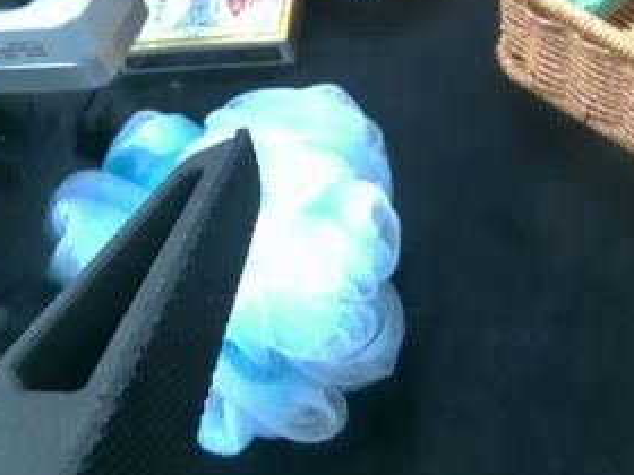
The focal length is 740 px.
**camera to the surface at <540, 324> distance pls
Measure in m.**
0.299 m.

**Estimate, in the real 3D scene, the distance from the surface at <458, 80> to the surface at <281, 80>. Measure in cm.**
9.5 cm.

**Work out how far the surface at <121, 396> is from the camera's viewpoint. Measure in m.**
0.086 m.

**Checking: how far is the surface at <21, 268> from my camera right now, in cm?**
26.9 cm.

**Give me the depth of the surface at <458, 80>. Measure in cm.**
37.2 cm.

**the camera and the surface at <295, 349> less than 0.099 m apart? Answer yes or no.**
No.

